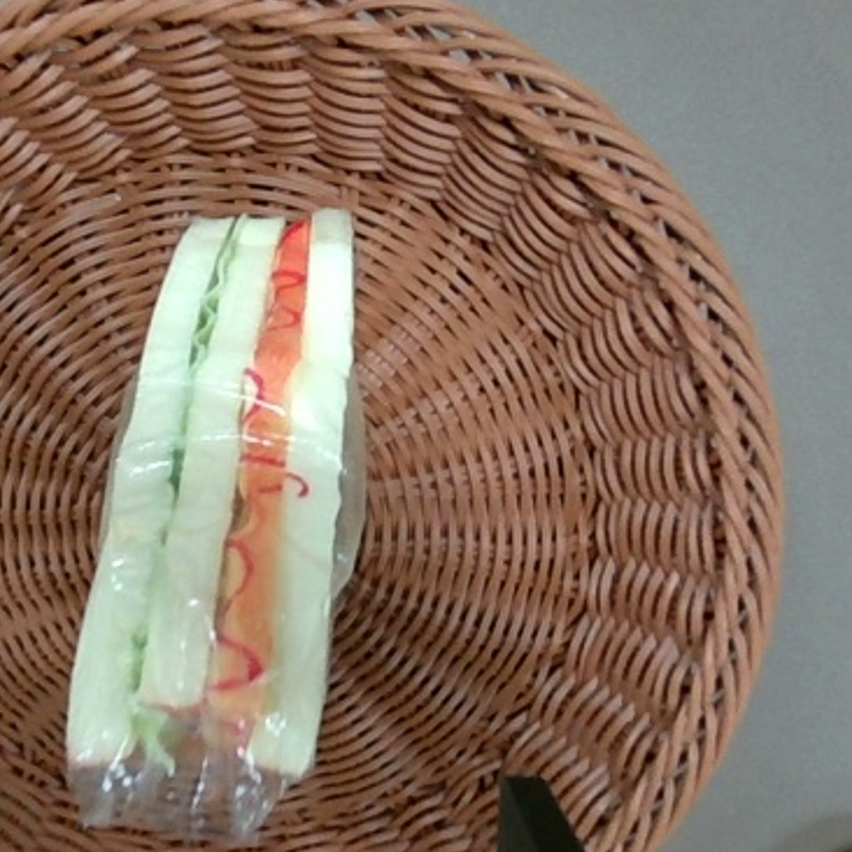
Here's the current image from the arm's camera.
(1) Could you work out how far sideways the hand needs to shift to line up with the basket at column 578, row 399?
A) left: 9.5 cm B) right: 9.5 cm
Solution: B
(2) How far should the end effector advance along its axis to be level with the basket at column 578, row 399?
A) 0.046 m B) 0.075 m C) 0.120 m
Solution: C
